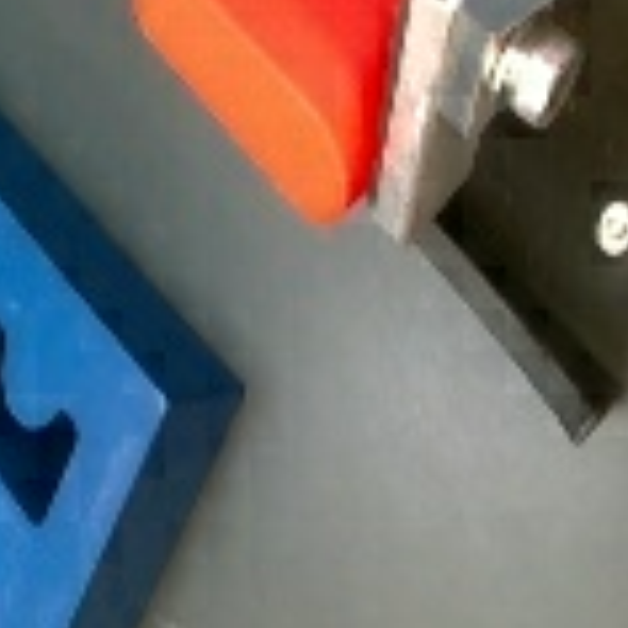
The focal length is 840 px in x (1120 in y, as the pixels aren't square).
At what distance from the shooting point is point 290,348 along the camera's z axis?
0.290m

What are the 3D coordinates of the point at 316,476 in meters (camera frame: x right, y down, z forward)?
(0.000, 0.041, 0.286)

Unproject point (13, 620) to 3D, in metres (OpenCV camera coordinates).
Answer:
(-0.101, 0.077, 0.276)

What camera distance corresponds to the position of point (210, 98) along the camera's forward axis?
144mm

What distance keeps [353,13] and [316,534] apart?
0.176 m

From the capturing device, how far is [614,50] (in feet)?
0.788

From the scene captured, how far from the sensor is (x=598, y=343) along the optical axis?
0.796 ft

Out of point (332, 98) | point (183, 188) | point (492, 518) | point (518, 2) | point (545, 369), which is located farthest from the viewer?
point (183, 188)

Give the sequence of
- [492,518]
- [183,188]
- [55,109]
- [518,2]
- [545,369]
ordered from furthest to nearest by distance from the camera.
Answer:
[55,109] > [183,188] > [492,518] > [545,369] > [518,2]

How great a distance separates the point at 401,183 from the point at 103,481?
0.165 metres

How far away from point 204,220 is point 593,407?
0.524ft

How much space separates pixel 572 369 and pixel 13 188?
0.653 feet

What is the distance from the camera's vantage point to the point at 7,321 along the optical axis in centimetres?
27.8

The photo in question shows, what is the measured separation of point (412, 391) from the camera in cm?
27.2

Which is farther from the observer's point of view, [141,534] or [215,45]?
[141,534]

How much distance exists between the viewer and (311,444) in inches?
11.29

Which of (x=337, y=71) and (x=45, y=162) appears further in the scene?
(x=45, y=162)

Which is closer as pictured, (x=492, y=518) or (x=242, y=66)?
(x=242, y=66)

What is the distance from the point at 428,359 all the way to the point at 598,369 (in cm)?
5.5

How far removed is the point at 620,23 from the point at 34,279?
0.191 m

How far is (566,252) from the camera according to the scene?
24.6cm

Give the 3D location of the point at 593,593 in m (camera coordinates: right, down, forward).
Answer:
(0.079, 0.059, 0.251)

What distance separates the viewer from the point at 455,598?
0.267 meters
